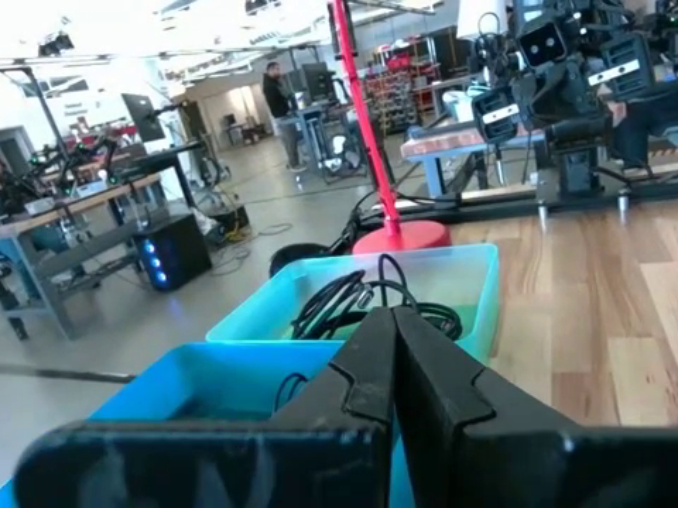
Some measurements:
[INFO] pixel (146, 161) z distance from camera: 410.2 centimeters
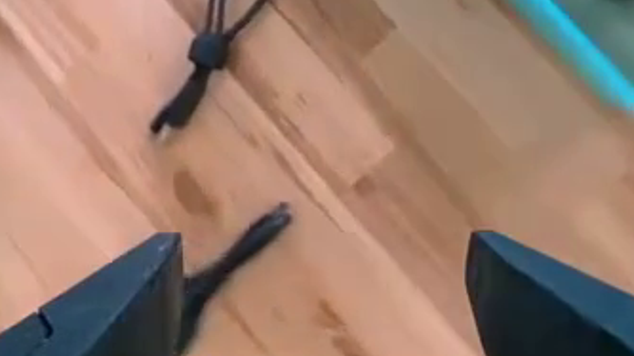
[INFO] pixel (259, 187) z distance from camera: 36.3 centimeters
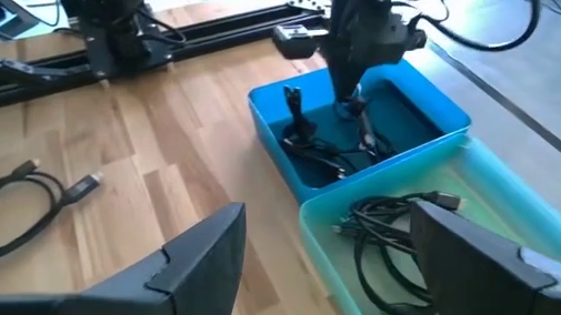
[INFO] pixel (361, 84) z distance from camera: 58.3 centimeters
